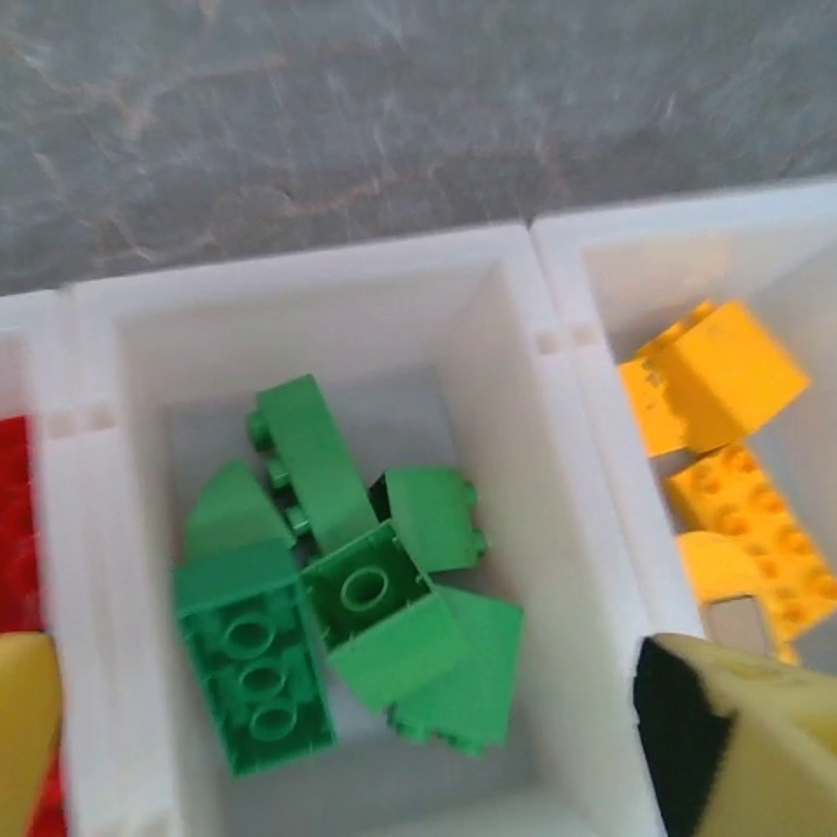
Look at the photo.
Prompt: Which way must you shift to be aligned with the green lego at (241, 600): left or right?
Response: Left, that's it.

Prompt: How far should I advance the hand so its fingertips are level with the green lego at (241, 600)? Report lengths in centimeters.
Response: About 6.9 centimeters along the axis.

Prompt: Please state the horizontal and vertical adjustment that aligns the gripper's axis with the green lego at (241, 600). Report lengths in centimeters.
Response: Move the gripper 2.5 centimeters to the left and 4.6 centimeters down.

